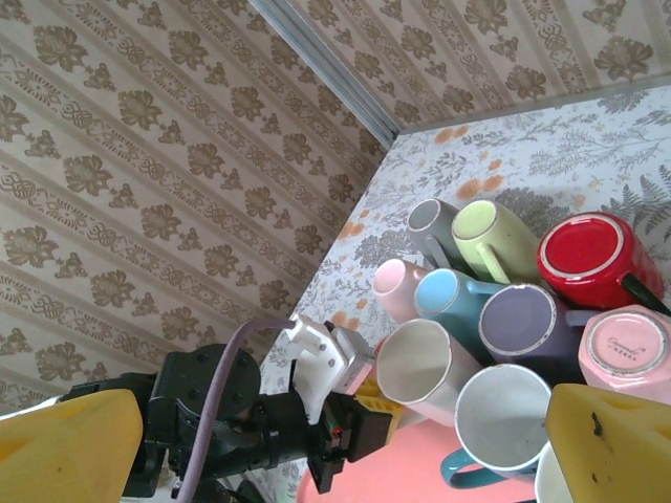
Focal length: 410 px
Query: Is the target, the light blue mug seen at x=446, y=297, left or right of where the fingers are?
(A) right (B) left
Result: (A) right
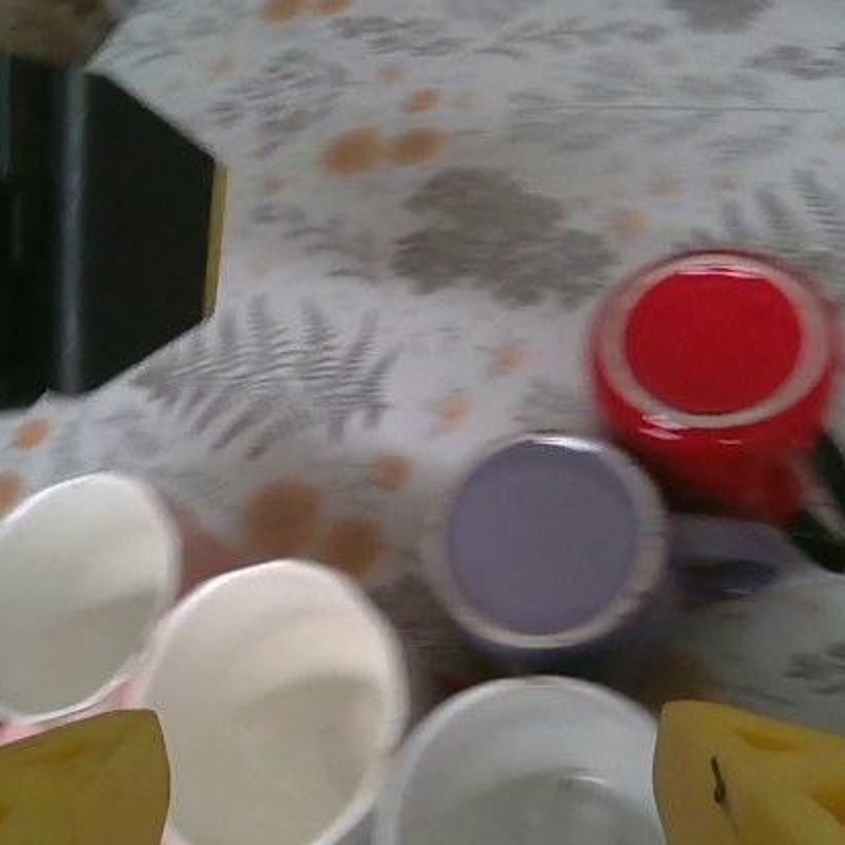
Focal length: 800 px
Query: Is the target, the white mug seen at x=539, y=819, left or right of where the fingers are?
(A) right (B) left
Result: (A) right
